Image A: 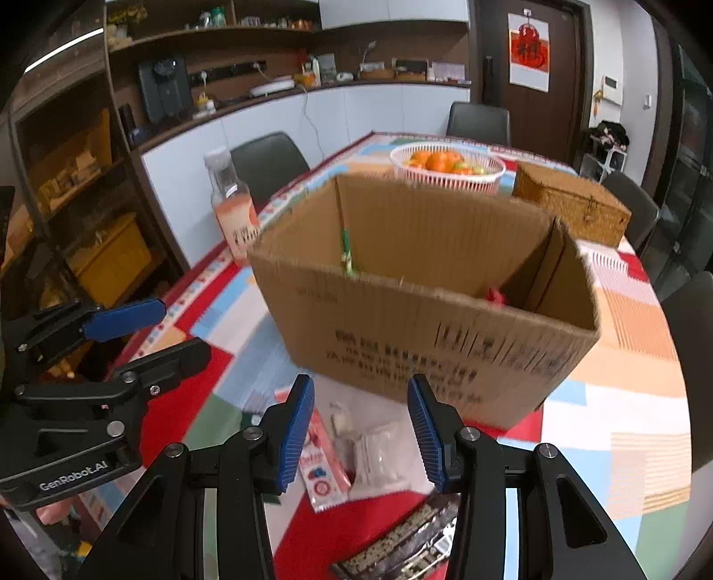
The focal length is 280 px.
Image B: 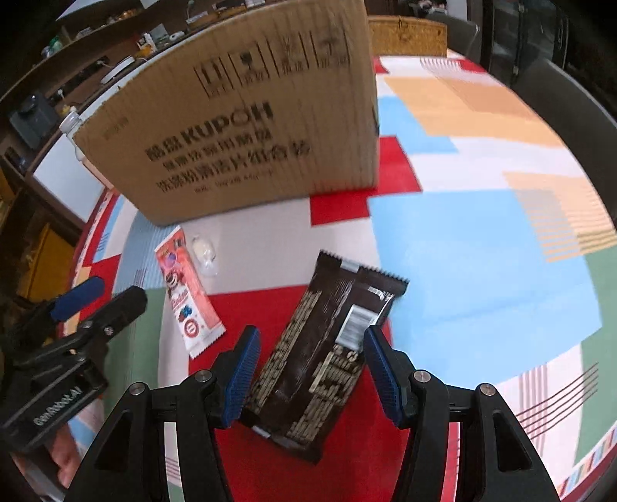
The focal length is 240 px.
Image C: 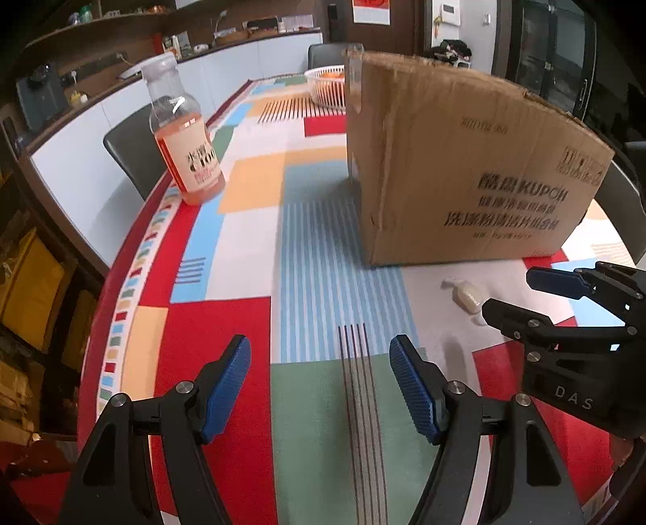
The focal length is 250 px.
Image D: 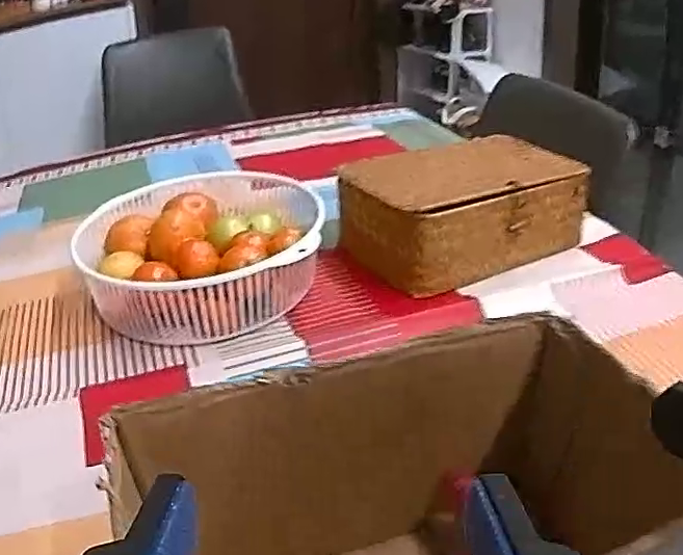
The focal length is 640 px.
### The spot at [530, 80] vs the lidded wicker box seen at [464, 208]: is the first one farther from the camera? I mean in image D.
Yes.

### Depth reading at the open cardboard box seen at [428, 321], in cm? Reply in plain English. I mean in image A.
That's 14.8 cm.

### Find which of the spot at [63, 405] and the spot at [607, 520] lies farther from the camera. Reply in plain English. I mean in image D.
Farther: the spot at [63, 405]

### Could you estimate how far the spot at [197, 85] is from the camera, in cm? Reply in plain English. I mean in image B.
Approximately 9.4 cm.

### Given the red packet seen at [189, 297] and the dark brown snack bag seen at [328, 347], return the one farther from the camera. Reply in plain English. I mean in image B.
The red packet is further.

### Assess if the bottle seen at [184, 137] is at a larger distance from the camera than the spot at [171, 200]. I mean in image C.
No.

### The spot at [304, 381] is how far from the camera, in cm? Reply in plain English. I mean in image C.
The spot at [304, 381] sits about 15.6 cm away.

